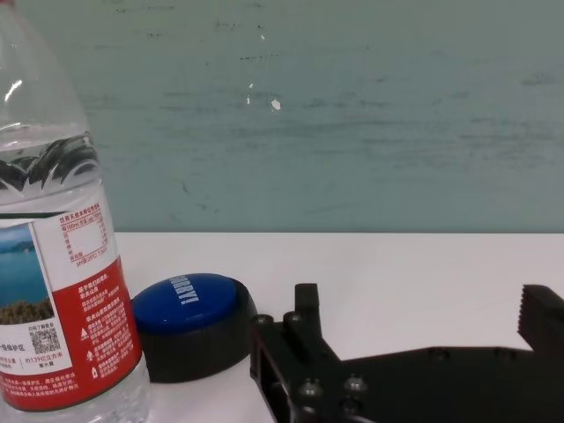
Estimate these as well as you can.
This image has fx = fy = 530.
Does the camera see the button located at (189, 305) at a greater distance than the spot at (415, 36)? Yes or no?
no
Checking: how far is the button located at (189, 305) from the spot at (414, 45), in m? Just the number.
0.279
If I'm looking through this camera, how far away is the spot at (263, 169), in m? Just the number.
0.510
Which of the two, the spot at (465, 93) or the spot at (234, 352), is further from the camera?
spot at (465, 93)
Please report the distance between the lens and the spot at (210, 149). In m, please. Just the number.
0.518
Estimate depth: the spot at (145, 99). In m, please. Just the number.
0.518
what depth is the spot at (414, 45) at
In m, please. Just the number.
0.436
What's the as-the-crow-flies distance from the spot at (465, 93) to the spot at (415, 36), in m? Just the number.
0.062
